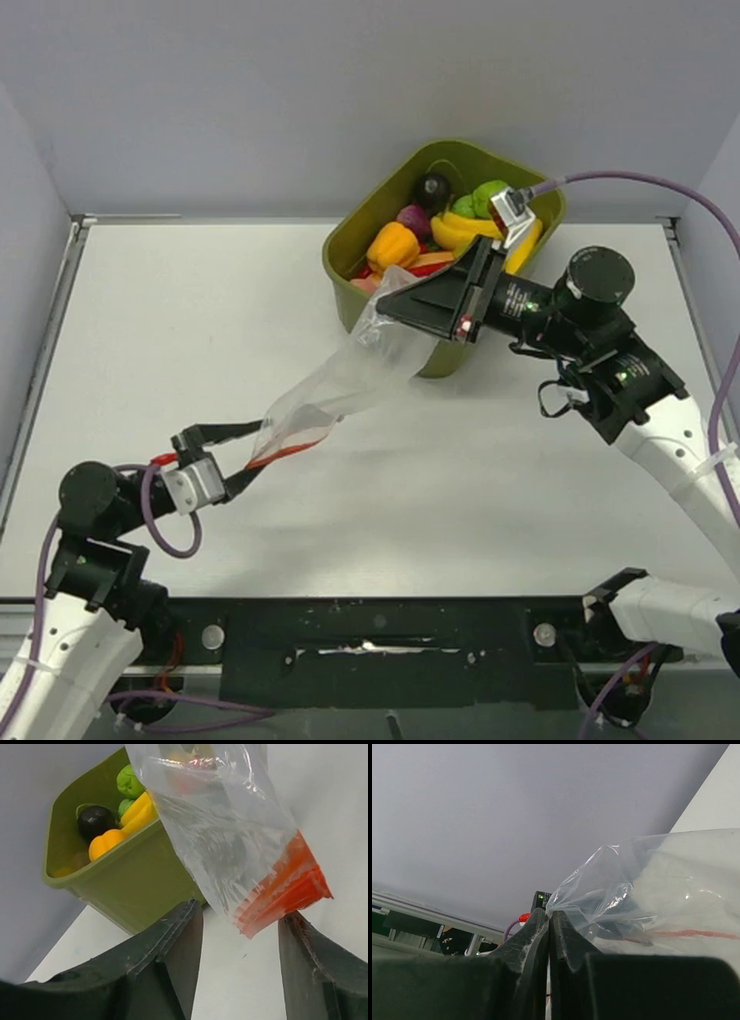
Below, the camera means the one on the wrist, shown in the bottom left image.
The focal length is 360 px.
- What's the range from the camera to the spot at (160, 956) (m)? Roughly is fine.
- Around 0.09 m.
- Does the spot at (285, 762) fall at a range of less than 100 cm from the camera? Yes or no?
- Yes
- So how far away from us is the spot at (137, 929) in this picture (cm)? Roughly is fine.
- Estimated at 51 cm.
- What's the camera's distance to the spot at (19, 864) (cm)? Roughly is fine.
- About 69 cm.
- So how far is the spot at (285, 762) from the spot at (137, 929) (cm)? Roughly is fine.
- About 44 cm apart.
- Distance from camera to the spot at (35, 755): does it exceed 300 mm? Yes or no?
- Yes
